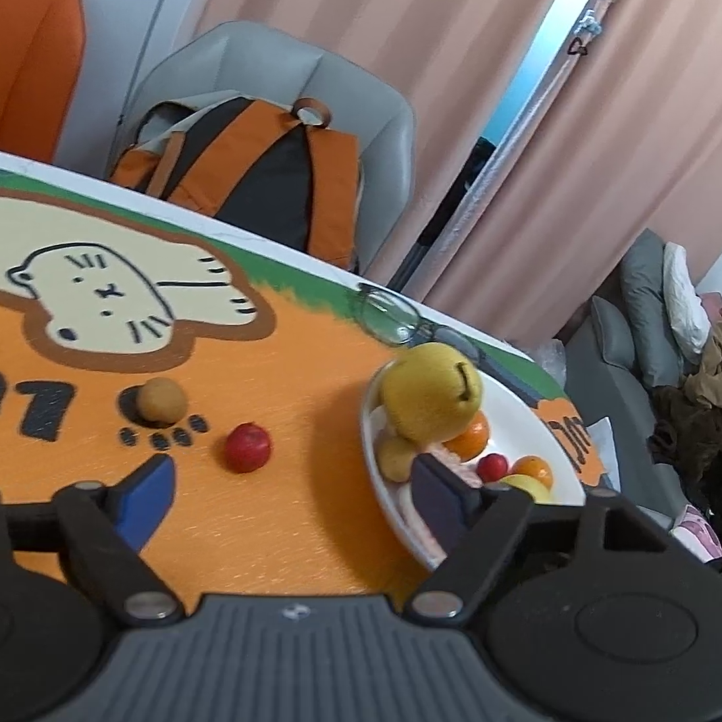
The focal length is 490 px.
The width across the red cherry at 247,448 works out to 1.1 inches.
The range from the camera to the grey sofa at 628,328 is 68.1 inches.
The depth at the red cherry at 247,448 is 10.2 inches.
Taking depth into account, the red cherry at 247,448 and the grey sofa at 628,328 are 81.3 inches apart.
